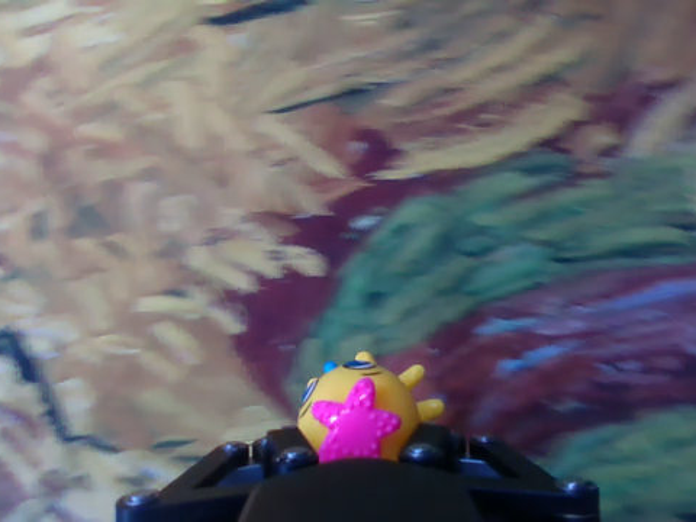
**Question:** please estimate depth for the surface at <431, 70>
Round it.
**Answer:** The camera sees the surface at <431, 70> at a depth of 34 cm.

**Question:** How far is the surface at <416, 142> from the surface at <431, 70>? Round it.
**Answer:** Measured point to point, the surface at <416, 142> and the surface at <431, 70> are 4 cm apart.

**Question:** 79 cm: is the surface at <590, 293> farther than that from the camera?
**Answer:** No

**Question:** Work out how far the surface at <416, 142> is from the camera's viewpoint. Round it.
**Answer:** From the lens, the surface at <416, 142> is about 34 cm away.

**Question:** Find the distance between the surface at <7, 225> and the camera. Round it.
**Answer:** Relative to the camera, the surface at <7, 225> sits at a depth of 37 cm.

**Question:** Checking: how far is the surface at <121, 44> from my camera right now? Round it.
**Answer:** The camera sees the surface at <121, 44> at a depth of 36 cm.

**Question:** Depth of the surface at <625, 77> from the viewer? Round it.
**Answer:** The distance from the camera to the surface at <625, 77> is 32 cm.

